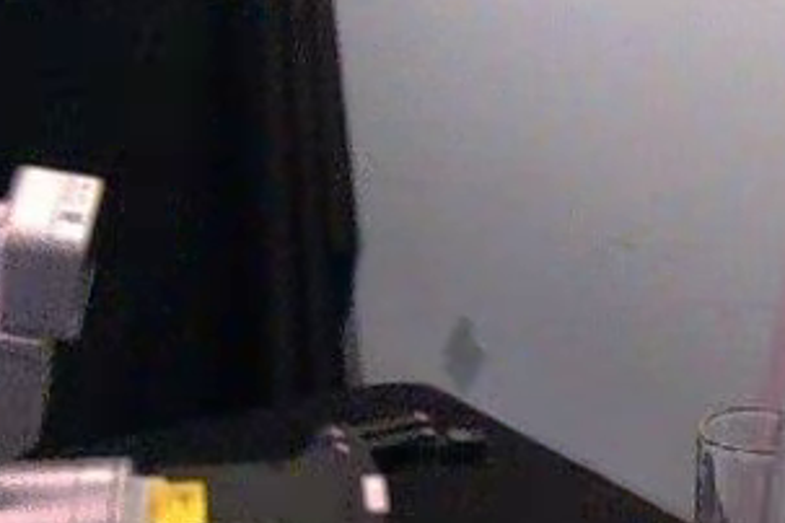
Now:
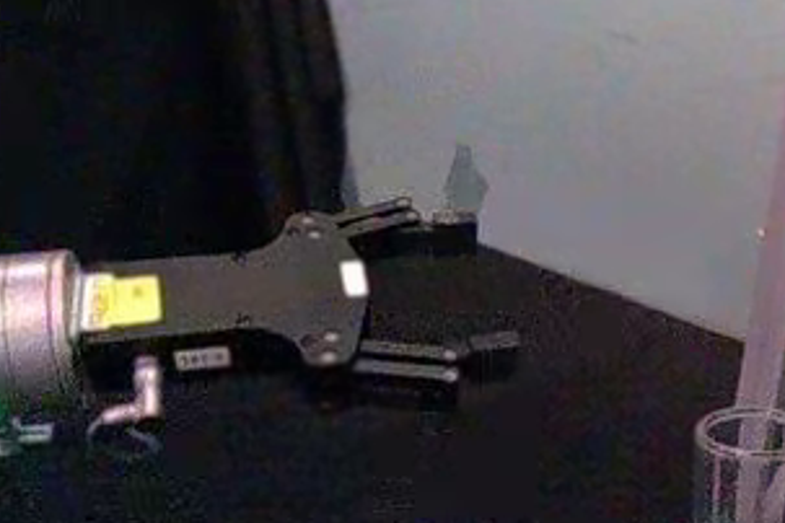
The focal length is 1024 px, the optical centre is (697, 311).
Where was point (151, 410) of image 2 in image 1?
out of view
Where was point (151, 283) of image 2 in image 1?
[198, 490]
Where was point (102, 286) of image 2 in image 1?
[156, 492]
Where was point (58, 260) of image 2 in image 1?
[121, 468]
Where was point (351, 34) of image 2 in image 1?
[369, 200]
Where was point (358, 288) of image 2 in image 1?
[379, 503]
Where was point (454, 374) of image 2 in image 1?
out of view
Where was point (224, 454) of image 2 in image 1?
out of view
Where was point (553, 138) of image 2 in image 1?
[551, 323]
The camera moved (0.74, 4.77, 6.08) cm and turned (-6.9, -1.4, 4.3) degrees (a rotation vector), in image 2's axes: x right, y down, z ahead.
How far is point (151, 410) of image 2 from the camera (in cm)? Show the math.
Match in image 1: out of view, so can't triangulate
Depth: about 33.6 cm
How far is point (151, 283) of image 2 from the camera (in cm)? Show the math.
Match in image 1: (198, 490)
Lens distortion: small
Corrected for the turn = (198, 490) rotated by (6.9, 1.4, -4.3) degrees = (246, 399)
Shift in y = 399 - 283 = 116 px
Pixels from centre = 399 - 311 = 88 px
Depth = (focal length * move down - pixels from centre * move ahead) / shift = (1024 * 4.77 - 88 * 6.08) / 116 = (4884.48 - 535.04) / 116 = 4349.44 / 116 = 37.5 cm
